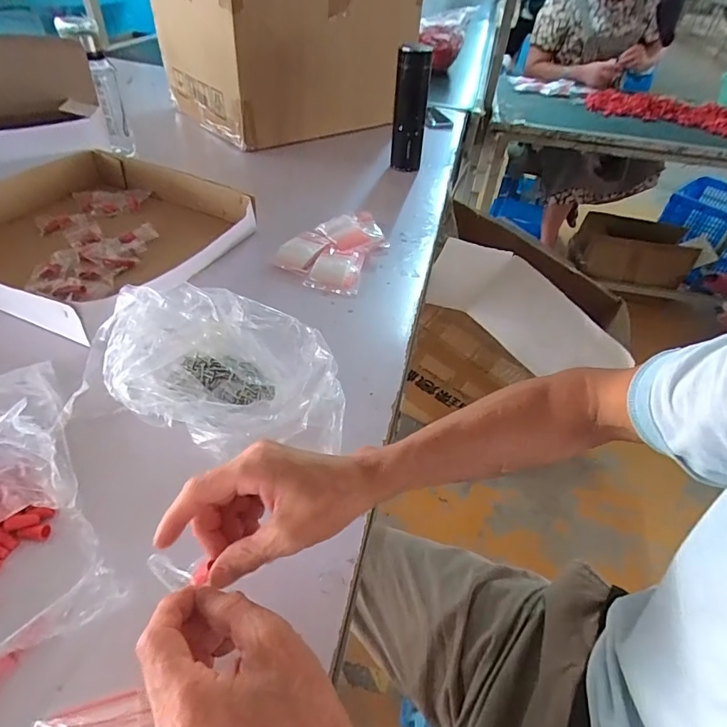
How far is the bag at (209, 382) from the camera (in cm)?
44.7
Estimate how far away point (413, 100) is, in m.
0.86
